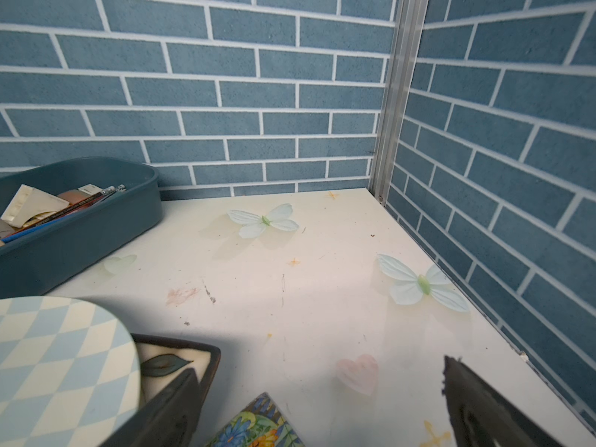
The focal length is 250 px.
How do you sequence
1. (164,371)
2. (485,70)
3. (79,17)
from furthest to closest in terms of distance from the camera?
(79,17)
(485,70)
(164,371)

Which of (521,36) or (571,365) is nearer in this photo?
(571,365)

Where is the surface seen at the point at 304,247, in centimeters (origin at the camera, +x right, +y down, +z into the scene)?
(1.1, 3.3, 35.3)

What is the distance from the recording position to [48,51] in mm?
359

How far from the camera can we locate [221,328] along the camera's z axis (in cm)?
24.6

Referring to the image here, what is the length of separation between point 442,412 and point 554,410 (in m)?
0.095

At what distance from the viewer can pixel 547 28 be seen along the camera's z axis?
0.227 m

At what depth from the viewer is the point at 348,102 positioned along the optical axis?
44.6 cm

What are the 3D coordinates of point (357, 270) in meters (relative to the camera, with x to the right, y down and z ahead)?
(0.077, 0.057, 0.316)

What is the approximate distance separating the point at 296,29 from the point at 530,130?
0.325 metres

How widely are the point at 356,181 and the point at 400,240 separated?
19.6 cm

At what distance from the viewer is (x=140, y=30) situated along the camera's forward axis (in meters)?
0.358

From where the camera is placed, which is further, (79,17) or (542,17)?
(79,17)

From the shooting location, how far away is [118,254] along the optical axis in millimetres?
332

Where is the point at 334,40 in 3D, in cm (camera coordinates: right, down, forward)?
(5.8, -26.2, 39.1)

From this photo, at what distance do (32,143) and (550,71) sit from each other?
0.659 m

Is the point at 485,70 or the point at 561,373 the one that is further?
the point at 485,70

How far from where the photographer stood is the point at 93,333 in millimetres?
203

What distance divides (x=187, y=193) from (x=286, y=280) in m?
0.283

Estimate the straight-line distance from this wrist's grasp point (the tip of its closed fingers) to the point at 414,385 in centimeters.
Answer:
15.6

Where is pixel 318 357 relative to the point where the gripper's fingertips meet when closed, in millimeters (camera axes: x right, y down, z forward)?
(11, 59, 127)

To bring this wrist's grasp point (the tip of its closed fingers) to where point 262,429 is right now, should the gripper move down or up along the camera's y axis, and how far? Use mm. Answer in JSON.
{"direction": "down", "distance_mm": 82}

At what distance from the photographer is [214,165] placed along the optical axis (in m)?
0.461

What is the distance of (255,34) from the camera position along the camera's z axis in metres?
0.374

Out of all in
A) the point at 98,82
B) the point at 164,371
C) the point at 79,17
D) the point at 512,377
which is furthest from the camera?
the point at 98,82

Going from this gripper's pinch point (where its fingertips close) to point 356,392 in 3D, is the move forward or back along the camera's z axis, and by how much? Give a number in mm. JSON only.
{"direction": "forward", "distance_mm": 103}

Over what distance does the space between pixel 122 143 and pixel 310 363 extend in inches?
16.63
